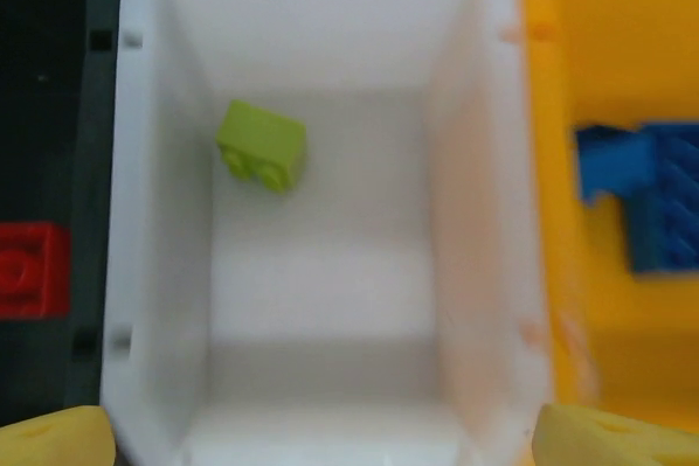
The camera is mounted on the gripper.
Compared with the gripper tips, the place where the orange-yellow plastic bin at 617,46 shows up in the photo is higher.
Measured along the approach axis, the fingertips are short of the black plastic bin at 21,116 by 15 cm.
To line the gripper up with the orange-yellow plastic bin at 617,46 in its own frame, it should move 12 cm to the right and 7 cm up.
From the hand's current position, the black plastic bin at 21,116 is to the left.
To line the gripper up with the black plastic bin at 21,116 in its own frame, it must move 4 cm up.
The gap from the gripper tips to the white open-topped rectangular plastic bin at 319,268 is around 11 cm.
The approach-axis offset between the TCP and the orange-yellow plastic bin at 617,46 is 14 cm.
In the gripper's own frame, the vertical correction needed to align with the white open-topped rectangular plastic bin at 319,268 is 2 cm down.
